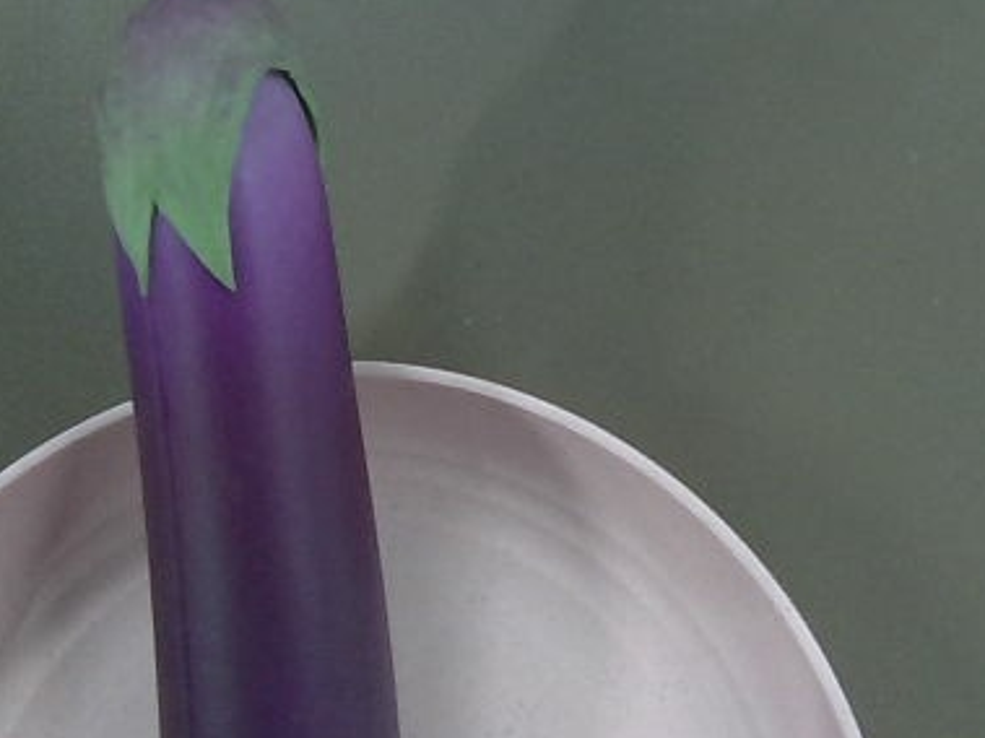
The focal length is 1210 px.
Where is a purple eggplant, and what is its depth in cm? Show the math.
Position in the image: (271, 637)
Edge pixels: (138, 444), (359, 428)
Size in pixels = sqrt((359 - 138)^2 + (444 - 428)^2) = 222 px
True size: about 3.6 cm
Distance from the camera = focal length * true size / size in pixels = 1210 * 3.6 / 222 = 19.6 cm
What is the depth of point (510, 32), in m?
0.27
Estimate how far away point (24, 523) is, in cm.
22.7
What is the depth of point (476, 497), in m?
0.24
